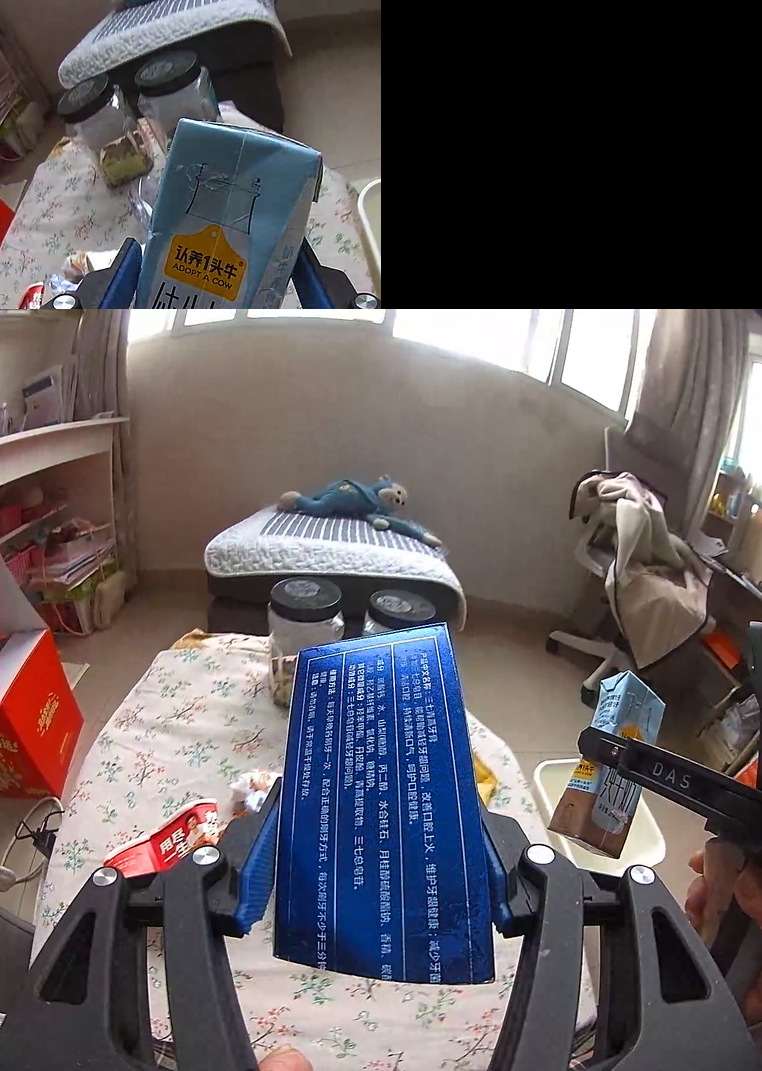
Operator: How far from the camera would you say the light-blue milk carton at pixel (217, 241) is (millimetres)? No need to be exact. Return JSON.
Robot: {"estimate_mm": 92}
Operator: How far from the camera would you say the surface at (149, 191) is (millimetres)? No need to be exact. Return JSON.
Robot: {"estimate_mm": 420}
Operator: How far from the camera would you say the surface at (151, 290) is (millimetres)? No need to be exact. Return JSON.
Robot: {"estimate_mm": 98}
